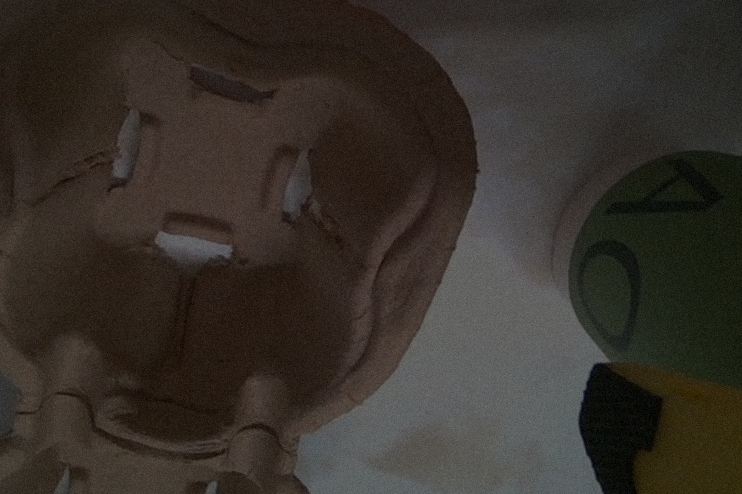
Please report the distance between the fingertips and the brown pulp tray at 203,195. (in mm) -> 80 mm.
